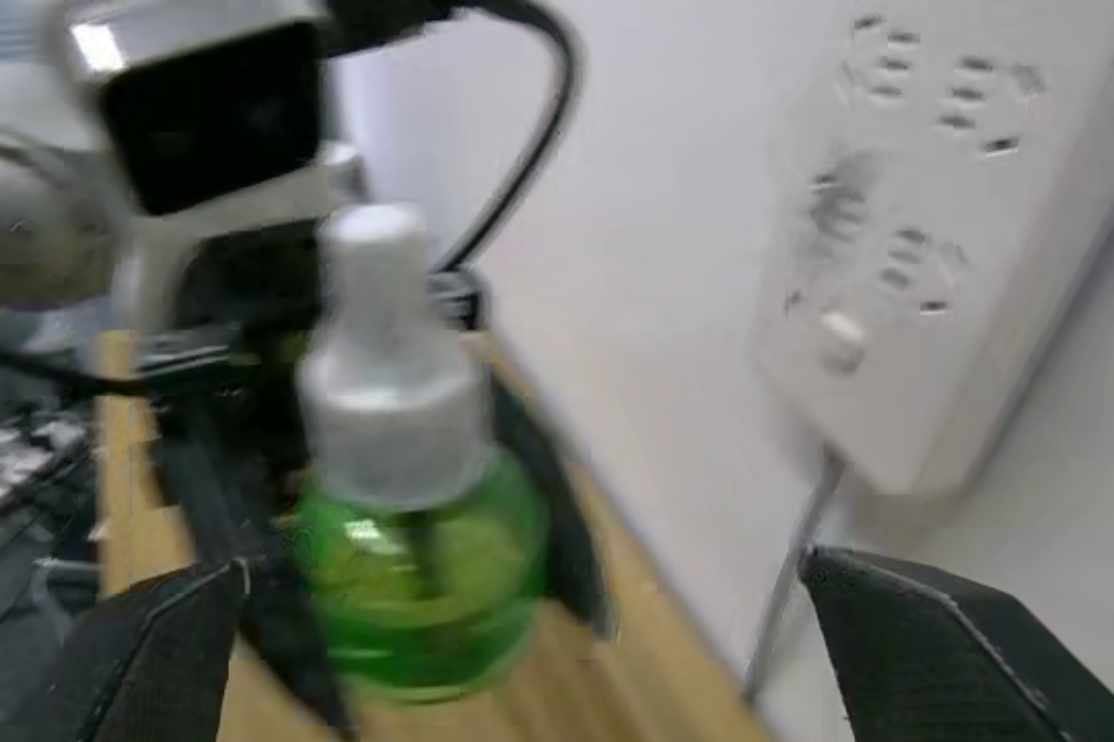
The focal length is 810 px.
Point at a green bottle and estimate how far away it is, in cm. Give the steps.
Pixel: (421, 516)
Opposite edges: (422, 227), (422, 701)
Apparent span = 701 - 227 = 474 px
Real span ≈ 7.6 cm
Distance = focal length × real span / apparent span = 810 × 7.6 / 474 = 13.0 cm
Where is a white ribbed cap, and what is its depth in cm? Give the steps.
Pixel: (392, 390)
Opposite edges: (373, 206), (406, 509)
Apparent span = √((406 - 373)² + (509 - 206)²) = 305 px
Real span ≈ 4.5 cm
Distance = focal length × real span / apparent span = 810 × 4.5 / 305 = 12.0 cm
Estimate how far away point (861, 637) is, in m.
0.092
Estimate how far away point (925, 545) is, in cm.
26.7
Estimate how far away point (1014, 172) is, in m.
0.176
